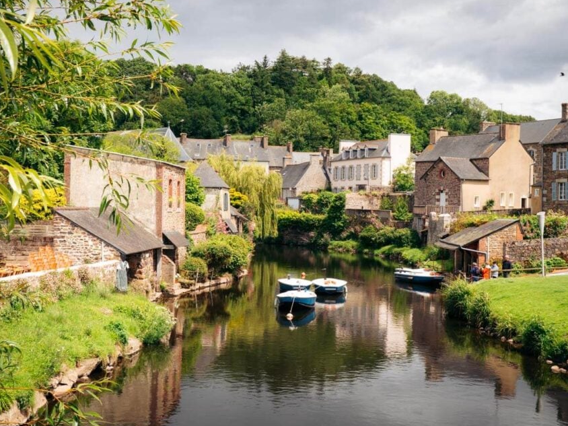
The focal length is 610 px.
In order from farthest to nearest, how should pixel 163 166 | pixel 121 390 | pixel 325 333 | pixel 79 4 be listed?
pixel 163 166 > pixel 325 333 > pixel 121 390 > pixel 79 4

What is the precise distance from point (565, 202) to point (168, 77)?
1509 inches

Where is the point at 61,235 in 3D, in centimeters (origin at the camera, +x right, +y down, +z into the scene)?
(-803, 83, 2182)

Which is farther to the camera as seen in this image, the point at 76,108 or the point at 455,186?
the point at 455,186

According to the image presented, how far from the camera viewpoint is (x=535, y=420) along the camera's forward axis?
44.5 ft

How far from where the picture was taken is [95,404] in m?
14.0

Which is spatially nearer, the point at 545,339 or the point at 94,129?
the point at 545,339

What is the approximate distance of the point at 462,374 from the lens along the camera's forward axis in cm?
1697

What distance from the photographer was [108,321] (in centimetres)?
1736

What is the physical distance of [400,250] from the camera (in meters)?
47.2

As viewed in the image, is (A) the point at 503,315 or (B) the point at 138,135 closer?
(B) the point at 138,135

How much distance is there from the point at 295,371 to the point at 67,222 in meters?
10.3

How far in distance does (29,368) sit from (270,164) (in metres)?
67.7

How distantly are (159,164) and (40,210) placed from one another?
755 centimetres

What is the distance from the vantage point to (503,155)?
49.0 metres

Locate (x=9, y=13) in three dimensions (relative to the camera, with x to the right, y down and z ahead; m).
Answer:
(-1.65, -1.20, 3.61)

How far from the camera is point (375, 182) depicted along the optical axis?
64.7 metres

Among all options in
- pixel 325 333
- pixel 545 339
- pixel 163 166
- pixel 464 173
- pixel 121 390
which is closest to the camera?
pixel 121 390

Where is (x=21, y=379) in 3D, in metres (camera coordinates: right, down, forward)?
(-5.15, 3.27, 11.85)

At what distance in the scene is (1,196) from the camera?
355 centimetres

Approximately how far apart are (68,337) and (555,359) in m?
13.4

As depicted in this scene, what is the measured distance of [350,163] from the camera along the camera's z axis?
225ft

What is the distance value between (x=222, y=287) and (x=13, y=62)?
93.9 feet
